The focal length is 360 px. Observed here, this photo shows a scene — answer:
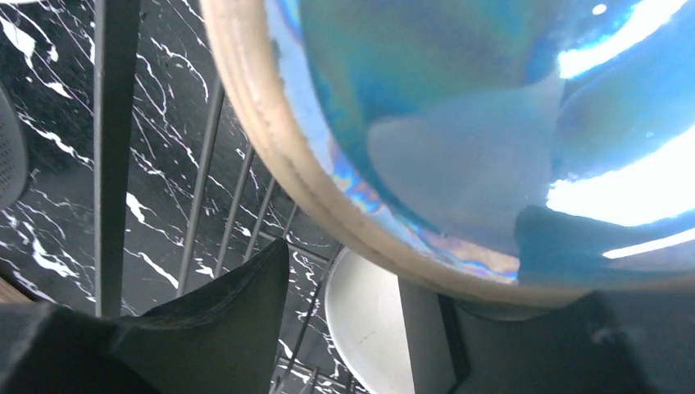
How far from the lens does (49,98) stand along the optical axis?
0.214m

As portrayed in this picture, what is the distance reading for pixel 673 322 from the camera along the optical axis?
32 millimetres

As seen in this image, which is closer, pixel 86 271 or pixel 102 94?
pixel 102 94

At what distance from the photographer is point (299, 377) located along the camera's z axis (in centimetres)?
31.6

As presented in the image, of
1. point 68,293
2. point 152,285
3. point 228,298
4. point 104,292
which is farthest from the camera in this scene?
point 68,293

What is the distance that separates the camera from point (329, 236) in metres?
0.228

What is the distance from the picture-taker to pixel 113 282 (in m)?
0.114

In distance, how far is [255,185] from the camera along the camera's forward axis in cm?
21.8

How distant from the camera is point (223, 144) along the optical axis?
0.679ft

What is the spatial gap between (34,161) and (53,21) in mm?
106

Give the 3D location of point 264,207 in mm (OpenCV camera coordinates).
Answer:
(-53, 4, 225)

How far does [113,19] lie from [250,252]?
0.641ft

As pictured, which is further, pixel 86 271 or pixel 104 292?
pixel 86 271

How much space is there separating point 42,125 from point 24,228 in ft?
0.361

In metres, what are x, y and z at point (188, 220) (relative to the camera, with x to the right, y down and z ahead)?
(-0.109, 0.014, 0.243)

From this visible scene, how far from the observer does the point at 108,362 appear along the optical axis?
0.041 m

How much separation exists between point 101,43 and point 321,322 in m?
0.240

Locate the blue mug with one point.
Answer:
[459, 123]
